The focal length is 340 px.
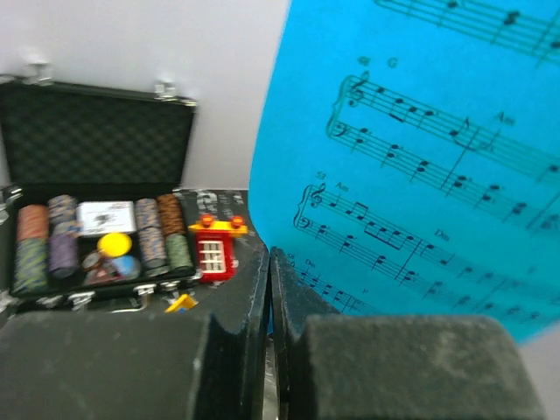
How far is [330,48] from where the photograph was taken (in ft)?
0.313

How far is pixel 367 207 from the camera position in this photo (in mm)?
116

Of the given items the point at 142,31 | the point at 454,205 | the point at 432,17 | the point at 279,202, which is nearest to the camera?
the point at 432,17

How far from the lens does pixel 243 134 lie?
2.409 ft

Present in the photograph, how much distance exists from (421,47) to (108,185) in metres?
0.689

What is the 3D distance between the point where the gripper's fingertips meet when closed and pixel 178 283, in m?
0.508

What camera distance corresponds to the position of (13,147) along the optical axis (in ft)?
1.810

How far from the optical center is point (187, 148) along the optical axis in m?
0.686

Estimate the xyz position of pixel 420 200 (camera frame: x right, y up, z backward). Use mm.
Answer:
(46, 4, -108)

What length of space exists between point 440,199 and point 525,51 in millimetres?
43

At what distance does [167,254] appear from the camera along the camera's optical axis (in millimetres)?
635

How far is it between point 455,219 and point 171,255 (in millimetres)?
586

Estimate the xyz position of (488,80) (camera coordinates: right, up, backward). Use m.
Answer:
(0.054, 0.033, -0.085)

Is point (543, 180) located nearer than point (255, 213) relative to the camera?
Yes

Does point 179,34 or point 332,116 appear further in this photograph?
point 179,34

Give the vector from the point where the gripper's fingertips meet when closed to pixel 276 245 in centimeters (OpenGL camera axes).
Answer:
(0.3, 0.5, 1.1)

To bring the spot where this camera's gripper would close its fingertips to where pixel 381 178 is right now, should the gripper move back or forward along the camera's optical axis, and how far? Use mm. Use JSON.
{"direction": "back", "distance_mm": 40}

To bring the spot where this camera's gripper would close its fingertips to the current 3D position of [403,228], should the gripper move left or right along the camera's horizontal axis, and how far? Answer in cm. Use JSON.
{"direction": "right", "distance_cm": 4.6}

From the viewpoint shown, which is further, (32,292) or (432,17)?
(32,292)

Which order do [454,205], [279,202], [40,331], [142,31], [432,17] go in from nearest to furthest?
[40,331] → [432,17] → [454,205] → [279,202] → [142,31]

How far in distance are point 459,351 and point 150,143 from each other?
2.228ft

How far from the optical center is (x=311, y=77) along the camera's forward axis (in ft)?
0.332

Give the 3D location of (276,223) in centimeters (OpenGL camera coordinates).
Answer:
(0.1, -0.4, -13.3)

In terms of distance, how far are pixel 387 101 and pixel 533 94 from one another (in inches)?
1.35

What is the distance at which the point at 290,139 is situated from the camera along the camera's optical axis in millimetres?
114

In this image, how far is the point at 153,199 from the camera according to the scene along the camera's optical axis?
70.2 centimetres
